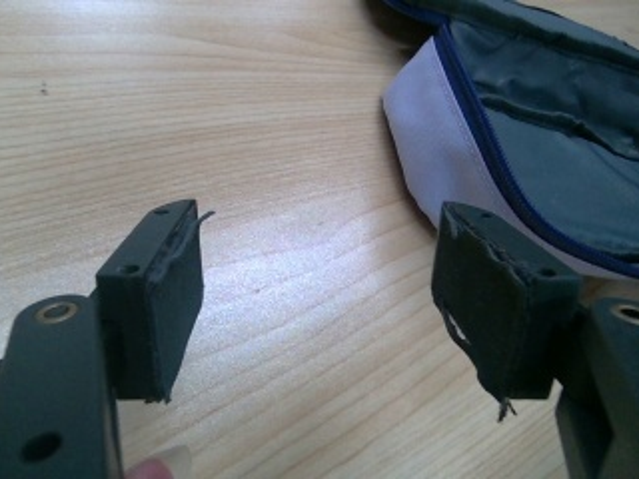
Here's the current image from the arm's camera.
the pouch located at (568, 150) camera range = 25.2 centimeters
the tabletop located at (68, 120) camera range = 14.5 centimeters
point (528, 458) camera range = 15.4 centimeters
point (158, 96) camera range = 16.6 centimeters
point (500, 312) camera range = 8.2 centimeters
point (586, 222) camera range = 22.3 centimeters
